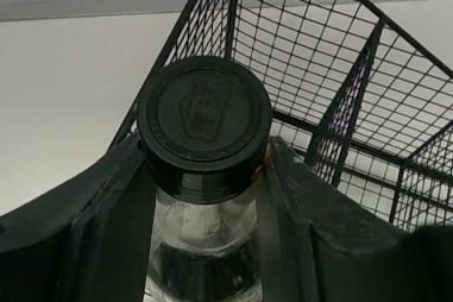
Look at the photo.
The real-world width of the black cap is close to 3.0 cm.
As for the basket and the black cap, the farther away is the basket.
